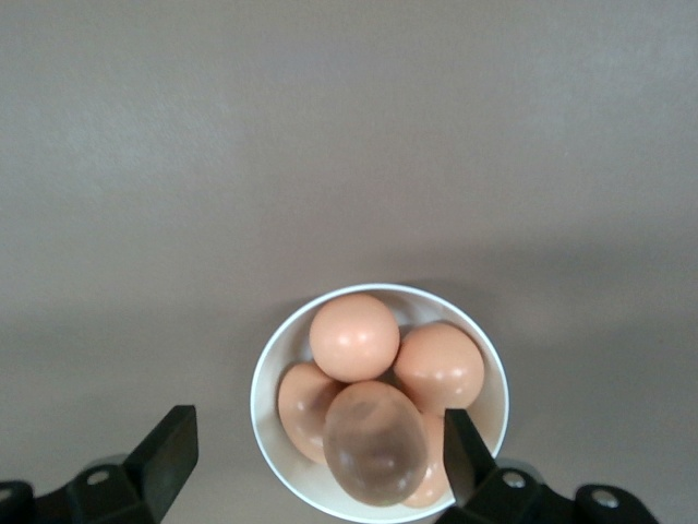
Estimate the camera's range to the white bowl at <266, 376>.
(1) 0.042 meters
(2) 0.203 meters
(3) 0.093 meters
(2) 0.203 meters
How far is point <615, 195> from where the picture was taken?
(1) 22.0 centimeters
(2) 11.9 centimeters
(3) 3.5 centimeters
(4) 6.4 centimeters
(1) 22.0 centimeters
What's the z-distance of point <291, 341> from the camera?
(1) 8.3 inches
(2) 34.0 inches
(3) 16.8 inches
(1) 8.3 inches
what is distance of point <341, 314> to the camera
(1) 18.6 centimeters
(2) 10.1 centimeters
(1) 18.6 centimeters
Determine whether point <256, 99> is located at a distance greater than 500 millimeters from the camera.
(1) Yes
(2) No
(2) No
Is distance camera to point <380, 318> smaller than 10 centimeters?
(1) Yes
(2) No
(2) No
